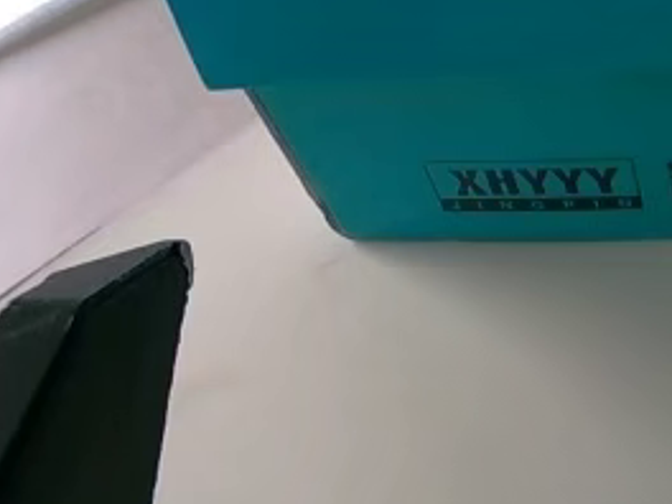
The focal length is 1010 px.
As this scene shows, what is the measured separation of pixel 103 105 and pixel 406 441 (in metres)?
0.163

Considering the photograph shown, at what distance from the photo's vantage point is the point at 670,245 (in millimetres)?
216

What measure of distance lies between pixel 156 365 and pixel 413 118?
0.394ft

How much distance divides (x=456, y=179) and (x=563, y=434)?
0.191 feet

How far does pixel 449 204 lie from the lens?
22.3cm

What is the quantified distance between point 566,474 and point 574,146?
6.5cm

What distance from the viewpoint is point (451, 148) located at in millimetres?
207

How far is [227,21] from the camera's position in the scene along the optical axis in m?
0.194

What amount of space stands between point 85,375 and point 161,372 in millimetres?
21

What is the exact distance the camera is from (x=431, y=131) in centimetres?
20.5

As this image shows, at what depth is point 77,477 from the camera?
73 millimetres

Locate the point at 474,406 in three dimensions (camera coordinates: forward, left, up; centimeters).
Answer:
(21.2, -3.0, -3.3)

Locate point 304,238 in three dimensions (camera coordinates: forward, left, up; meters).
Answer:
(0.254, 0.007, 0.004)

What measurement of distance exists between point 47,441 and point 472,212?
164 millimetres

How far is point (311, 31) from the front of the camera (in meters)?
0.189

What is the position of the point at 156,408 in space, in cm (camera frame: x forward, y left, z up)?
(9.3, 1.6, -1.4)

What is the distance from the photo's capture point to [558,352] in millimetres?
213

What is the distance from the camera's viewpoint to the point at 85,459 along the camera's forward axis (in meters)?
0.074
